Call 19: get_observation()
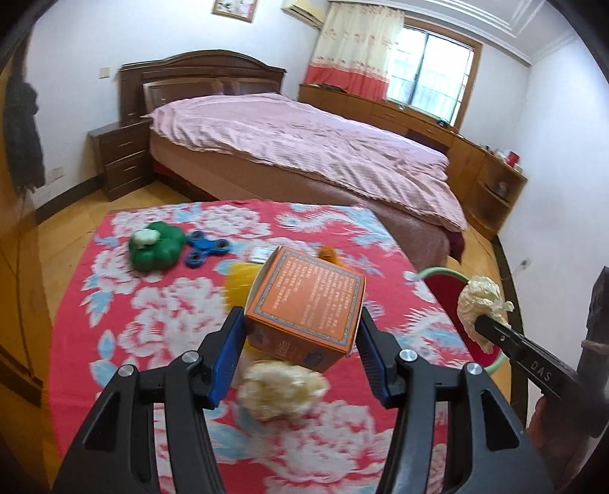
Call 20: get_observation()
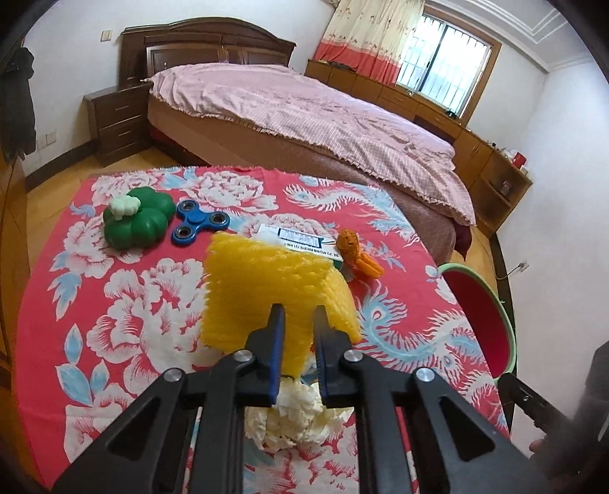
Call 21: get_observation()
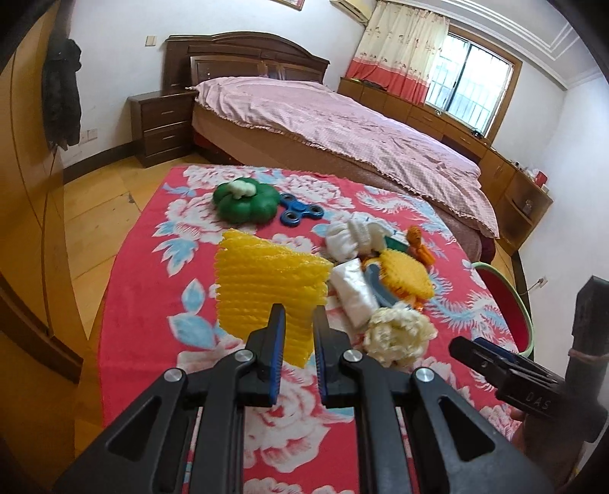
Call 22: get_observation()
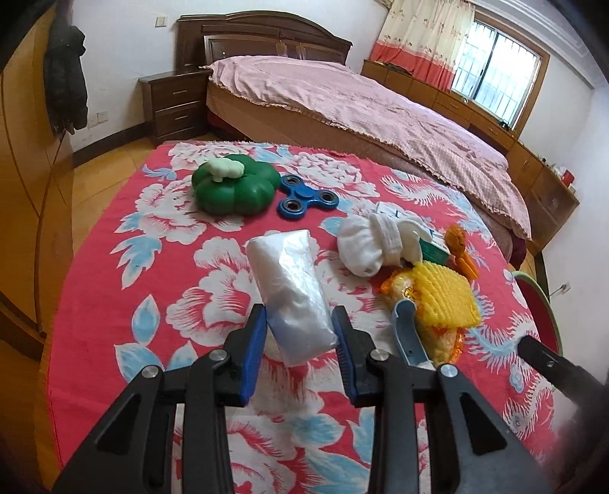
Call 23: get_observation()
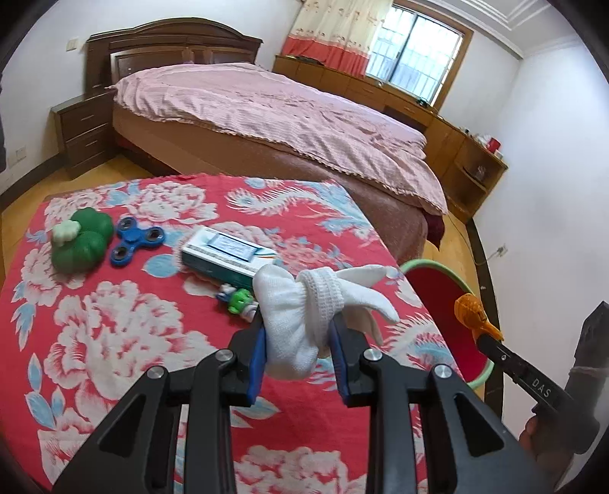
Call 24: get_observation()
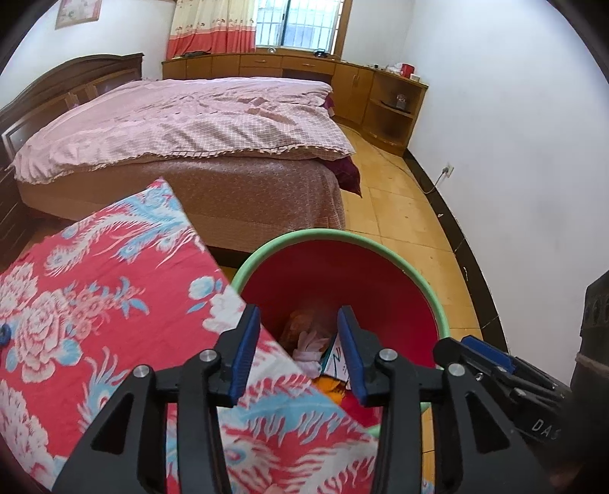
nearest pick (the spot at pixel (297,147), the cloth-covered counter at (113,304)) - The cloth-covered counter at (113,304).
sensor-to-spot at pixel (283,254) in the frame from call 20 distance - 13 centimeters.
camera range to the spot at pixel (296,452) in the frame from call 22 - 10 centimeters.
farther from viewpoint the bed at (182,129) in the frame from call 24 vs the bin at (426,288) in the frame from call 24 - The bed.
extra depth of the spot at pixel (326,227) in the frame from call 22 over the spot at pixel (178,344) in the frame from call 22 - 10 centimeters.
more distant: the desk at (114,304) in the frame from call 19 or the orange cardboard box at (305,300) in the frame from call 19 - The desk.
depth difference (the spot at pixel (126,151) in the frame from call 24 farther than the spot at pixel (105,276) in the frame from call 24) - 38 centimeters.
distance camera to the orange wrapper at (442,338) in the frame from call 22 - 15 centimeters.
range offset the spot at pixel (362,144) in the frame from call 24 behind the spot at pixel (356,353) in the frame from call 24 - 201 centimeters.
